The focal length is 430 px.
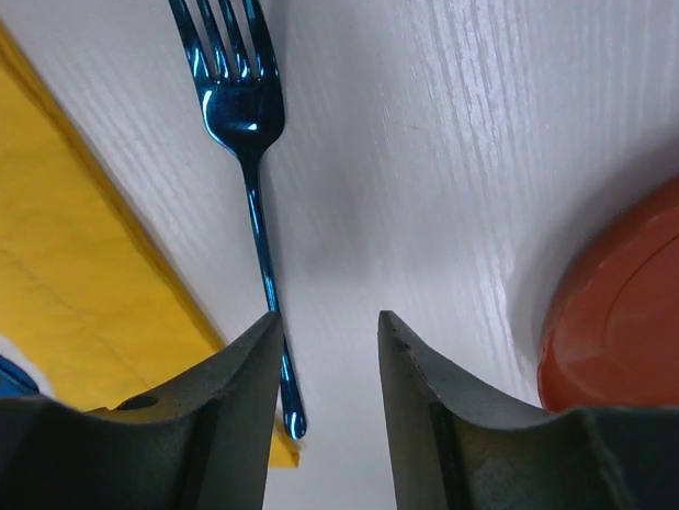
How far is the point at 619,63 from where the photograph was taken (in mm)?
116

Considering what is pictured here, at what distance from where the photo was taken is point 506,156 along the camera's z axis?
132mm

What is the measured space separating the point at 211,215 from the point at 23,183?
0.058 m

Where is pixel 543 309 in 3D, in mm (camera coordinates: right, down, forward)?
(82, 22, 171)

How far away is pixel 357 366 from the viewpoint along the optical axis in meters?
0.191

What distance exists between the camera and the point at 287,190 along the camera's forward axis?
0.139 m

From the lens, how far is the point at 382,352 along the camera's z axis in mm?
137

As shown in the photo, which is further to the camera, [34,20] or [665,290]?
[665,290]

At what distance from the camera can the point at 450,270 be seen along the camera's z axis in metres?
0.159

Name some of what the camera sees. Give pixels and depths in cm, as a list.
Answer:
- fork (244, 104): 12.1 cm

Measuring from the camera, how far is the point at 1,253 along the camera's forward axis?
0.151 m

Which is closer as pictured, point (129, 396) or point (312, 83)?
point (312, 83)

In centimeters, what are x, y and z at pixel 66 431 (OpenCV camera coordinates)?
(-2.3, 1.5, 3.5)

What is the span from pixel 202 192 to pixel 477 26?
93 millimetres

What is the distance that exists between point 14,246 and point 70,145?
0.162 feet

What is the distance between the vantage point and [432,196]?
14.0cm

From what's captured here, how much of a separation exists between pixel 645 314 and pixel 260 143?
6.36 inches

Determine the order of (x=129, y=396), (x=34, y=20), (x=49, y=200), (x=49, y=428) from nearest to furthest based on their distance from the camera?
(x=49, y=428)
(x=34, y=20)
(x=49, y=200)
(x=129, y=396)
